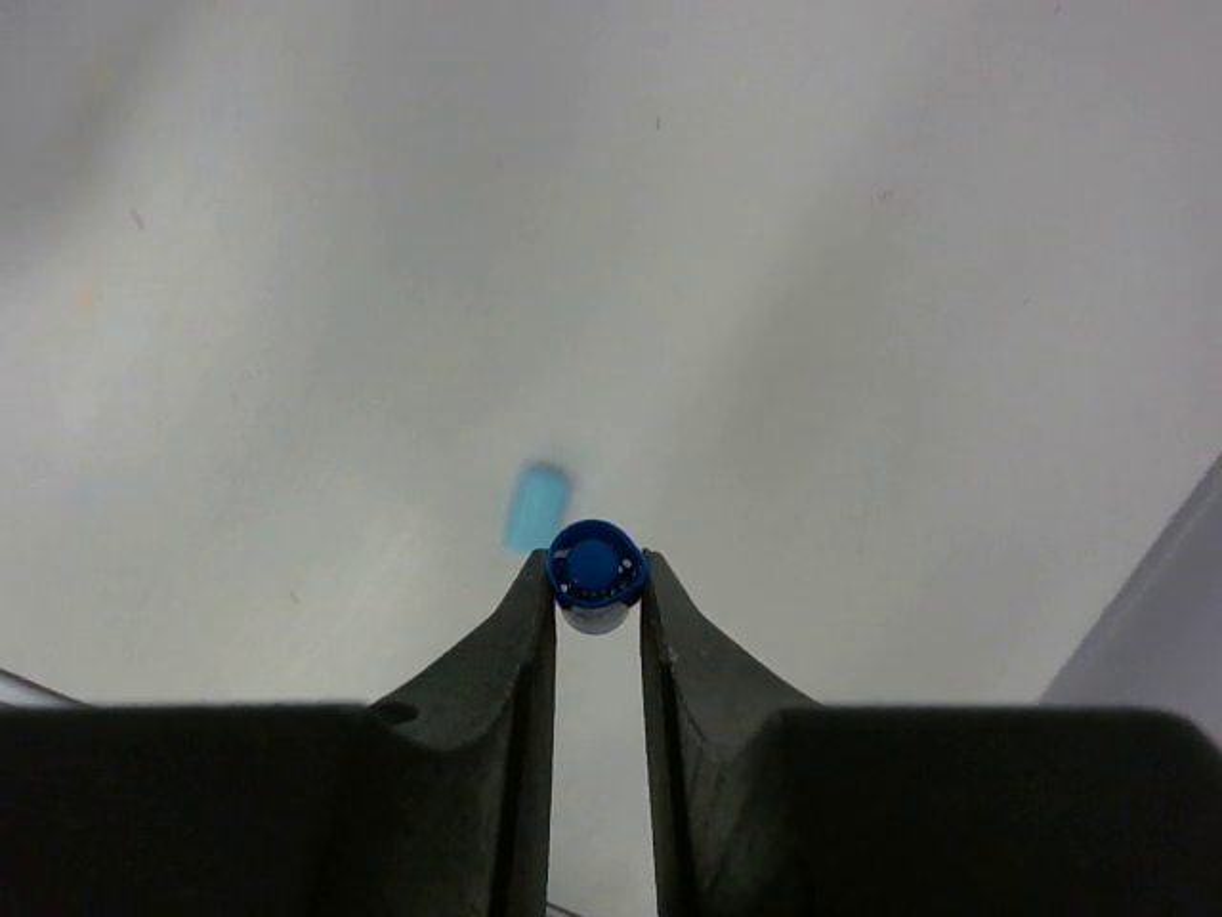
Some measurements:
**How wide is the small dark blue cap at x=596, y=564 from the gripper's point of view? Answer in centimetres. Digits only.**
1.7

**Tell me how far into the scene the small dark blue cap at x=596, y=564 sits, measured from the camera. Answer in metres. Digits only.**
0.127

